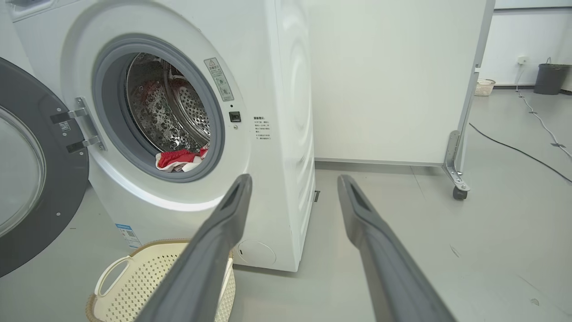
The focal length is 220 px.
Tell me how far it is between the small basket at (483, 86) and point (168, 260). -> 3.164 m.
If I'm looking through this camera, how far away is point (168, 260)? -> 0.643 m.
Compare the depth of the small basket at (483, 86) and point (241, 66); which is closer to the camera? -> Point (241, 66).
